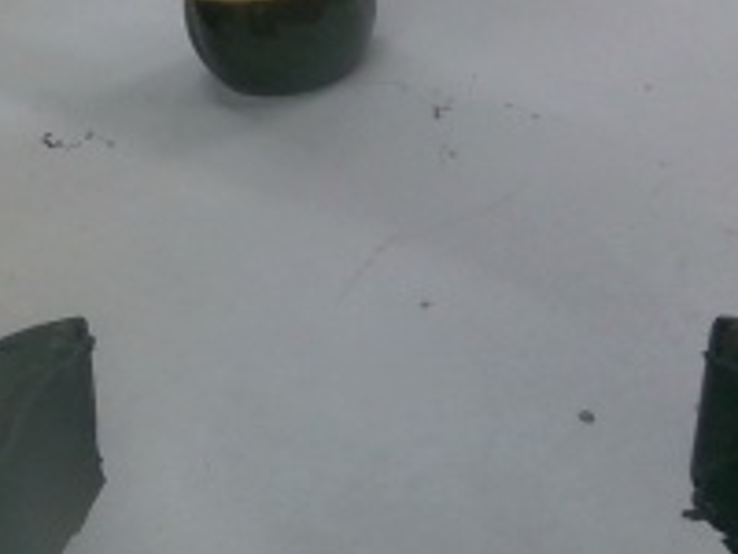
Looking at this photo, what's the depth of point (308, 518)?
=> 14.8 centimetres
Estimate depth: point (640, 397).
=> 16.2 centimetres
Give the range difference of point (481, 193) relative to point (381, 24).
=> -8.8 centimetres
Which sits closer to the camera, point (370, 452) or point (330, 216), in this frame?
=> point (370, 452)
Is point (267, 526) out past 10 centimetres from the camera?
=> yep
